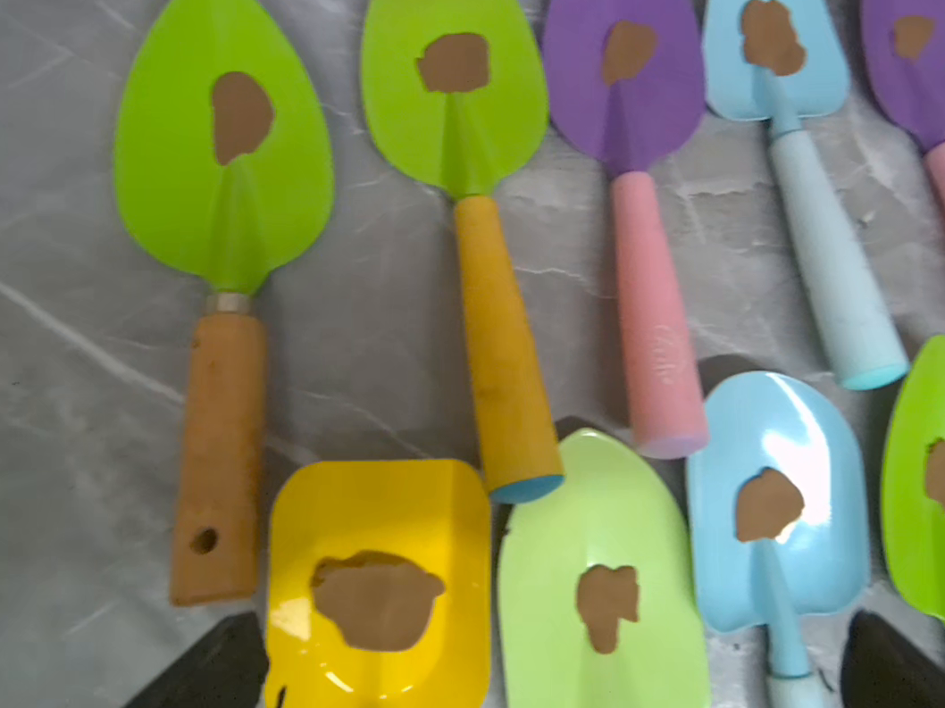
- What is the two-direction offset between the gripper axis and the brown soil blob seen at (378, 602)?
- left: 5.4 cm, then down: 7.6 cm
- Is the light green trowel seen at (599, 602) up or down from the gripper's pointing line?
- down
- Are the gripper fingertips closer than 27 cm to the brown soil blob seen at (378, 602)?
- yes
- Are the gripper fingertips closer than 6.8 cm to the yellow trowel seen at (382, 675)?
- no
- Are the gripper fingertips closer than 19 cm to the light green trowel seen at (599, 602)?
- yes
